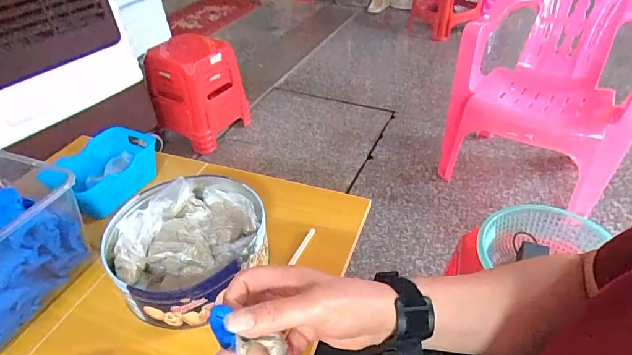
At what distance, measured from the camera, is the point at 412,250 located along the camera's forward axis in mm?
1111

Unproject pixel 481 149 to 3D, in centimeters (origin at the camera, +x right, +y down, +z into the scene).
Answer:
(59.1, -10.1, 141.2)

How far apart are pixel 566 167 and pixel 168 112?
4.431 feet

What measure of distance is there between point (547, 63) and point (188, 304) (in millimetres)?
1262

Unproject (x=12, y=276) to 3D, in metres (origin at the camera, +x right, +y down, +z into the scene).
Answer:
(-0.330, 0.107, 0.430)

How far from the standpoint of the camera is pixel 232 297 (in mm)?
327

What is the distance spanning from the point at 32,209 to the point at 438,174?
113.7 centimetres

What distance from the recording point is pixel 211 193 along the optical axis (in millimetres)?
562

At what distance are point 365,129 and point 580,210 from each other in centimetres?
76.3

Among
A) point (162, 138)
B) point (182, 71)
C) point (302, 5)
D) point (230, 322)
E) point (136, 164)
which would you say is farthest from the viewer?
point (302, 5)

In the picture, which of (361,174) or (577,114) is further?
(361,174)

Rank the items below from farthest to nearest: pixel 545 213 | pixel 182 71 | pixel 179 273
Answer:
1. pixel 182 71
2. pixel 545 213
3. pixel 179 273

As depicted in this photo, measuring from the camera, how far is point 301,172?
1383 millimetres

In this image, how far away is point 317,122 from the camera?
5.306ft

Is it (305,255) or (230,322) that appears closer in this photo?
(230,322)

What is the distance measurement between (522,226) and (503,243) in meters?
0.050

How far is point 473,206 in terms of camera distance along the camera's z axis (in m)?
1.213

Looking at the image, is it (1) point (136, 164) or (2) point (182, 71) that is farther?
(2) point (182, 71)

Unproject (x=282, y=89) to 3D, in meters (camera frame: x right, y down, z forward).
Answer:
(-0.151, -0.391, 1.768)

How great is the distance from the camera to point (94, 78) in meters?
1.153

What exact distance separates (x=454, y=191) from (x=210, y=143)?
864 mm

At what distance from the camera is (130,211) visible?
504 mm

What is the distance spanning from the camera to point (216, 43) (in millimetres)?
1428
